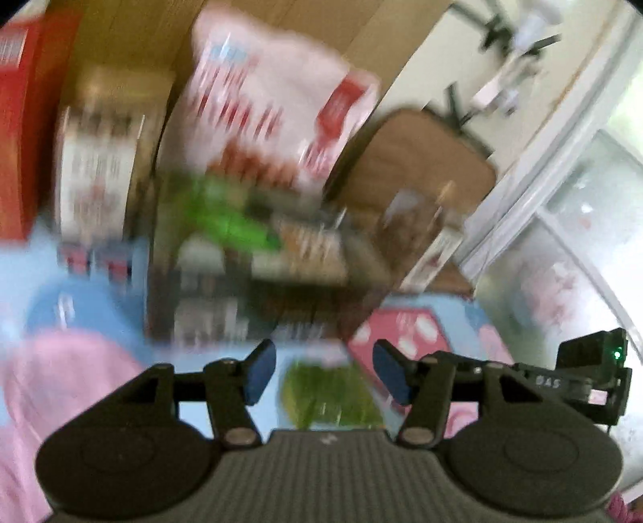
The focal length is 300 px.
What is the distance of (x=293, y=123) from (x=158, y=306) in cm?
21.8

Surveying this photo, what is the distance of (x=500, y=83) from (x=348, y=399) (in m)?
0.486

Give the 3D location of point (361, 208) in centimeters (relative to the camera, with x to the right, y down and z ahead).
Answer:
(5.2, -10.6, 46.4)

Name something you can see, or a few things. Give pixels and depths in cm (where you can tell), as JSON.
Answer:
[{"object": "red carton", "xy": [20, 121]}, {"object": "tan biscuit packet", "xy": [310, 250], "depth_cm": 25.1}, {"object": "dark box", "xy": [209, 314], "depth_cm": 18.8}, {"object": "green packet", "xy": [233, 225], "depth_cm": 22.8}, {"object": "labelled jar", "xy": [97, 177], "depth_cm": 16.8}, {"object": "large pink-and-white snack bag", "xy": [273, 109], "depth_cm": 25.4}]

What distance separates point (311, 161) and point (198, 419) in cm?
26.3

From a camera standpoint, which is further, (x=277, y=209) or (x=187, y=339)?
(x=277, y=209)

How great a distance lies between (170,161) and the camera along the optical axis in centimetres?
24.5

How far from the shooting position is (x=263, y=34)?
0.221 metres

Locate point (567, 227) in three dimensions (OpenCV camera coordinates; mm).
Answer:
(512, -105, 484)

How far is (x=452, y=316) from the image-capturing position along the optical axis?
465 millimetres

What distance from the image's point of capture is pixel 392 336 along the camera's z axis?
0.345 metres

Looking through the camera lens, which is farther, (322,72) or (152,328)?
(322,72)

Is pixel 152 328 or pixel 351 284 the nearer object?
pixel 152 328

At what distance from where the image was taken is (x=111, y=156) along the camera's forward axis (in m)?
0.165

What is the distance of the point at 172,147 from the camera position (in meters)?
0.240

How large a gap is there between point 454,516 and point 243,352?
21.8cm

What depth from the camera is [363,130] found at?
0.380 metres

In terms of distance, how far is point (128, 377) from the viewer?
0.160m
